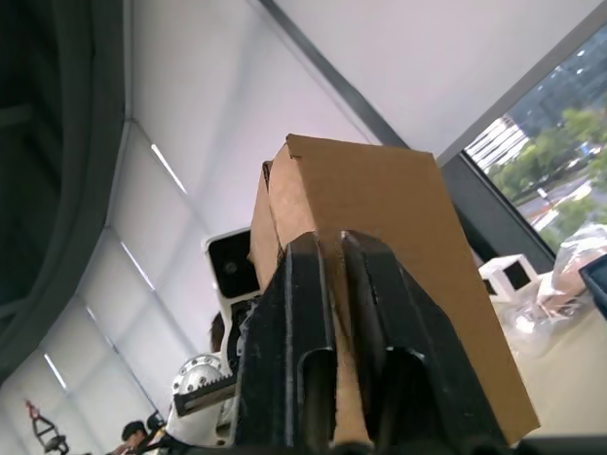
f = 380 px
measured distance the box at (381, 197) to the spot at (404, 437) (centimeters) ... 7.2
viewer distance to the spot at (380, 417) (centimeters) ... 6.8
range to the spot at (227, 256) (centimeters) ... 24.2
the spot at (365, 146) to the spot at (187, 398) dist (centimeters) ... 18.2
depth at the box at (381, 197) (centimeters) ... 12.1
